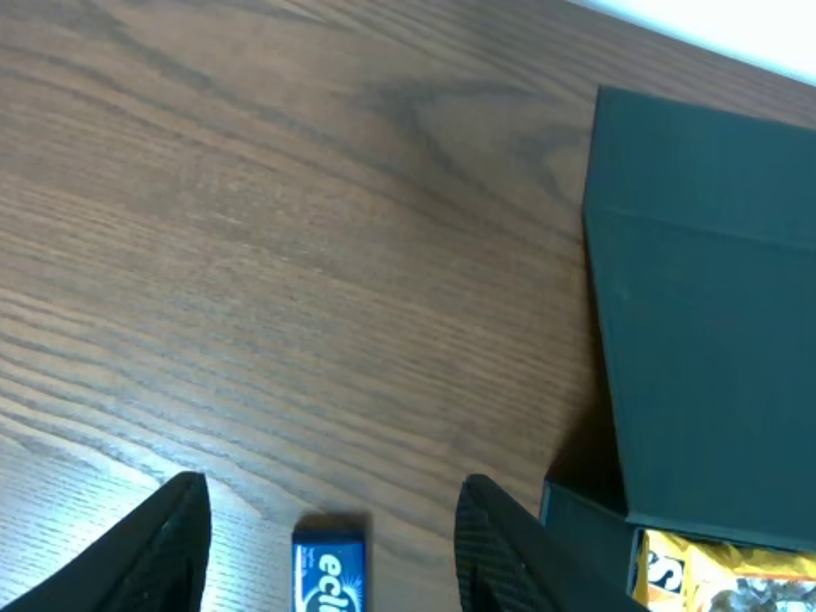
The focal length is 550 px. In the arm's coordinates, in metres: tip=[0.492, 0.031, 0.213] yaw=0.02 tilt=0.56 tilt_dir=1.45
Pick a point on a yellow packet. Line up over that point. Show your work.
Yellow packet: at (701, 577)
Where the gripper would land: (292, 404)
Error right in the image ≈ 0.197 m
Error up in the image ≈ -0.077 m
Image right, in the arm's axes = (cos(yaw), sin(yaw)) = (cos(0.02), sin(0.02)) = (1.000, 0.020)
Image up, in the arm's axes = (-sin(yaw), cos(yaw)) = (-0.020, 1.000)
Move = error right * image right + error up * image up = 0.197 * (1.000, 0.020) + (-0.077) * (-0.020, 1.000) = (0.199, -0.073) m
Goal = tip + move = (0.492, 0.031) + (0.199, -0.073) = (0.691, -0.042) m
Length of the move = sqrt(0.199^2 + (-0.073)^2) = 0.212 m
Lined up before moving (within 0.02 m)? 0.212 >= 0.02, so no
